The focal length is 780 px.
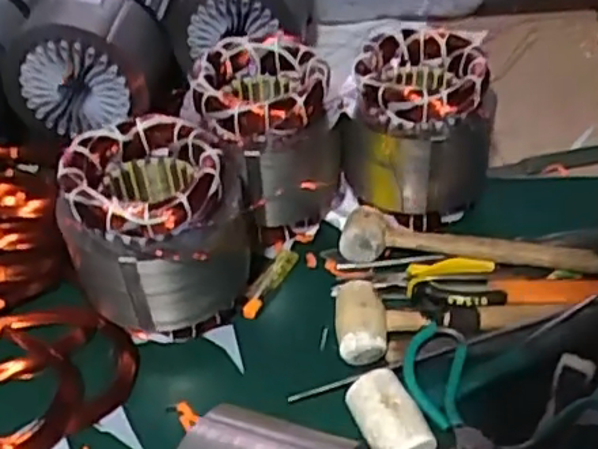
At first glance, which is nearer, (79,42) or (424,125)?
(424,125)

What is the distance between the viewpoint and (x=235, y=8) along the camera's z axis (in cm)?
98.1

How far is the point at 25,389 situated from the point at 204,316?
17.2 cm

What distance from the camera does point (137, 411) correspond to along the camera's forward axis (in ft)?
2.226

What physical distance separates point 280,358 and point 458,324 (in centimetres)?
16.7

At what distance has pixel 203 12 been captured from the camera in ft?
3.196

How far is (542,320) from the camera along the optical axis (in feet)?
2.302

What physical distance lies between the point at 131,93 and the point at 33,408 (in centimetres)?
39.0

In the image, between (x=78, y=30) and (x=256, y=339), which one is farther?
(x=78, y=30)

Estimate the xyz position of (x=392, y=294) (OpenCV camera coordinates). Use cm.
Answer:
(9.1, 6.8, 75.4)

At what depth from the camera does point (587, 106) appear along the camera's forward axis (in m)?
1.039

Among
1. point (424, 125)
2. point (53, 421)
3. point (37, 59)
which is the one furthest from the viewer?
point (37, 59)

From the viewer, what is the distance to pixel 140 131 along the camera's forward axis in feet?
2.317

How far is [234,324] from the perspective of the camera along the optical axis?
29.12 inches

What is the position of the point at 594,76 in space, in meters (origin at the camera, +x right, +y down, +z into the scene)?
(0.388, -0.194, 1.014)

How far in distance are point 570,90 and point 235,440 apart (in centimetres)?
76.4

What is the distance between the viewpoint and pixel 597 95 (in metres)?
1.037

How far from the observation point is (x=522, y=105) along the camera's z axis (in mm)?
1013

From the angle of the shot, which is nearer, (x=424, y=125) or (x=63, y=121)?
(x=424, y=125)

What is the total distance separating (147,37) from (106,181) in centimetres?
29.7

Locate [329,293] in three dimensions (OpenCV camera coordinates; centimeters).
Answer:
(3.1, 6.8, 77.1)

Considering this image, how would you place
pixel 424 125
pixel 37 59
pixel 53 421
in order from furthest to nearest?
1. pixel 37 59
2. pixel 424 125
3. pixel 53 421

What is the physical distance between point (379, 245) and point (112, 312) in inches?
10.15
